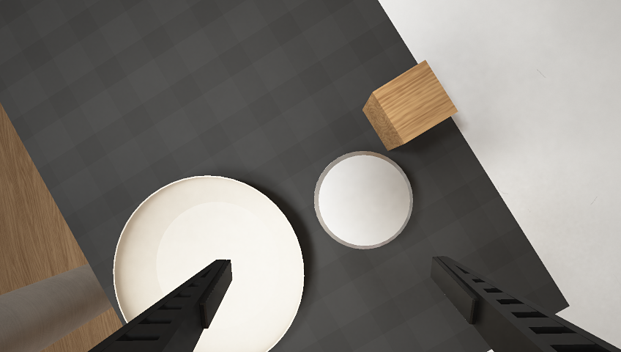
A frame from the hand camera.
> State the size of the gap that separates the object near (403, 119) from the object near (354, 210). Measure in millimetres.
12 millimetres
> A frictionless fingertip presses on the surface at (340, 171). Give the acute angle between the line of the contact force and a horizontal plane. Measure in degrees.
90 degrees
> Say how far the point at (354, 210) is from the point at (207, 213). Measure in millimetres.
148 millimetres
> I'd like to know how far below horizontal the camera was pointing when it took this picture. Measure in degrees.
87 degrees
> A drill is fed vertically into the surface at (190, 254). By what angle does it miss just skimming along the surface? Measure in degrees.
90 degrees
